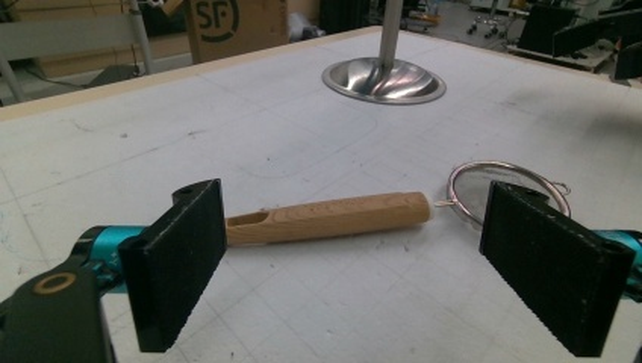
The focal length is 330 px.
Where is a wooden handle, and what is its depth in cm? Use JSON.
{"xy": [382, 212], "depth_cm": 18.7}
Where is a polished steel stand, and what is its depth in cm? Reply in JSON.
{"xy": [382, 79], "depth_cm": 38.6}
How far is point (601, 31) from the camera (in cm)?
32.4
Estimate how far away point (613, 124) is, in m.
0.338
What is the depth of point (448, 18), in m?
2.429
